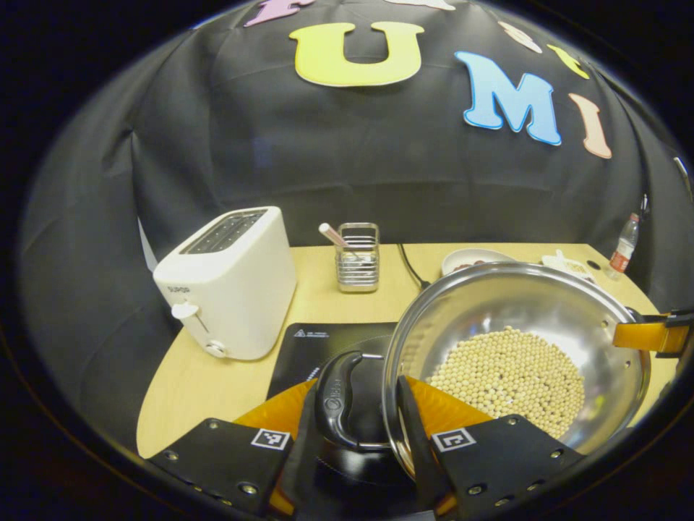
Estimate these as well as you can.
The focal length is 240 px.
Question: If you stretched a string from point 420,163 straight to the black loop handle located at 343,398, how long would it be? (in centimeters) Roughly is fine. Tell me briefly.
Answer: The Euclidean distance from point 420,163 to the black loop handle located at 343,398 measures 56 cm.

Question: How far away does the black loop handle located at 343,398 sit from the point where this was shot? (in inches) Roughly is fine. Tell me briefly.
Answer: The range from the camera to the black loop handle located at 343,398 is 4 in.

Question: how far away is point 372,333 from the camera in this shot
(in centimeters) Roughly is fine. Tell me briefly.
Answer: In camera coordinates, point 372,333 has a depth of 25 cm.

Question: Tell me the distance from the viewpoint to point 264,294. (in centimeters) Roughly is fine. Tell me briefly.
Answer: Seen from the camera, point 264,294 lies at a depth of 31 cm.

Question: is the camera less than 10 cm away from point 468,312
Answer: No

